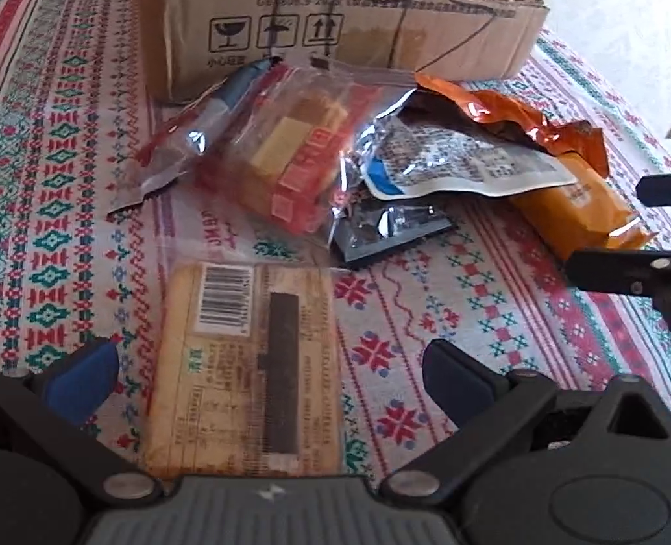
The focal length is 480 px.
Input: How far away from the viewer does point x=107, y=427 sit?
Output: ~139 millimetres
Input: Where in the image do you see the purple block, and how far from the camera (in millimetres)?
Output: not in the image
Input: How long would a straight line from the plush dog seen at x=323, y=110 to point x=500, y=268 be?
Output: plush dog not found
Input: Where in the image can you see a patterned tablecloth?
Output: x=17, y=157
